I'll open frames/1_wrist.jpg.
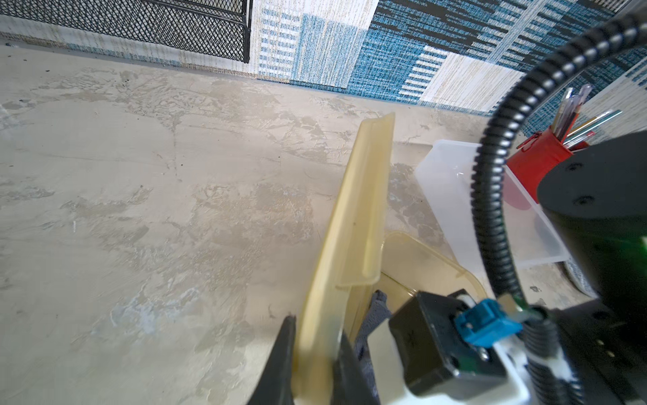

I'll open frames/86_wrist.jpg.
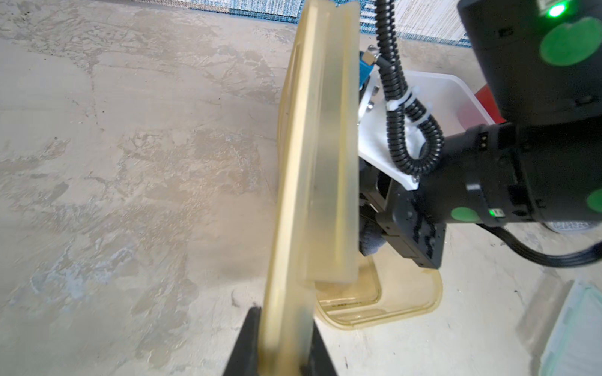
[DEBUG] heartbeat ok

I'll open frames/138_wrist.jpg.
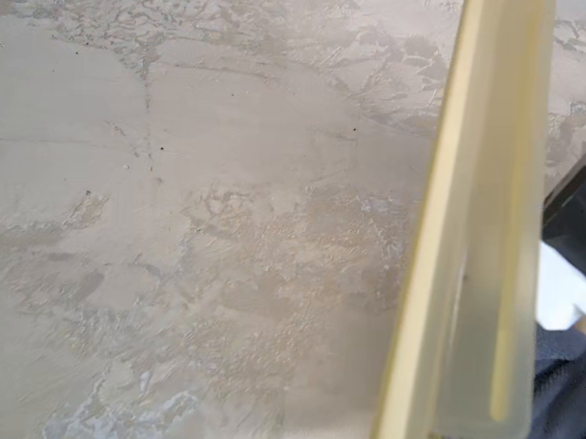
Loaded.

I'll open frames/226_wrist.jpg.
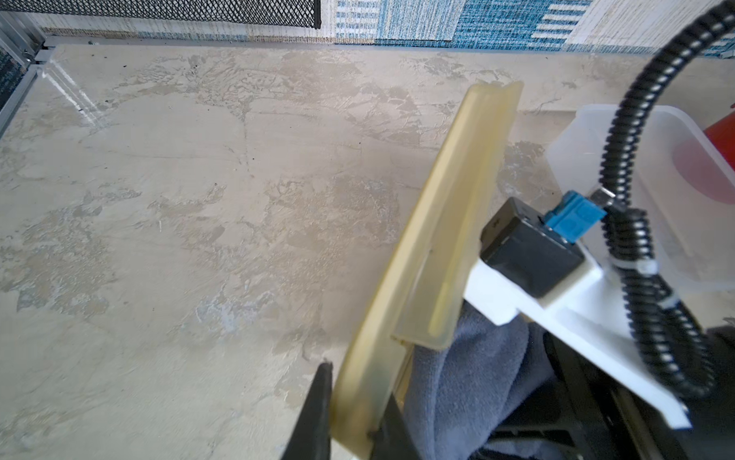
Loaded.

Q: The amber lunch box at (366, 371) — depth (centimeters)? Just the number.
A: 7.7
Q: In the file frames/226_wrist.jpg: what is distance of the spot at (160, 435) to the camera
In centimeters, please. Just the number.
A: 19.3
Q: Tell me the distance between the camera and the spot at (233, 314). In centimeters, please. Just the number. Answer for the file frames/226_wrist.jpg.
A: 23.2
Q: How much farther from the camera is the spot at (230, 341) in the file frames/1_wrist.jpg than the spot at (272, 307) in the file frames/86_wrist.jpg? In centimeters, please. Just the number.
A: 12.5
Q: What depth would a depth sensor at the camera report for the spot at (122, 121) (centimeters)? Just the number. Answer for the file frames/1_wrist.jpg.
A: 29.0
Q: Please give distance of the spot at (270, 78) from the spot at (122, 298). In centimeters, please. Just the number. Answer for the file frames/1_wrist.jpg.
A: 40.7
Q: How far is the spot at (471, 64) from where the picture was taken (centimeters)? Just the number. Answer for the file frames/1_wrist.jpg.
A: 52.4
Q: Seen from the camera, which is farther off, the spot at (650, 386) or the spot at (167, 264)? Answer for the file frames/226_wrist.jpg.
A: spot at (167, 264)
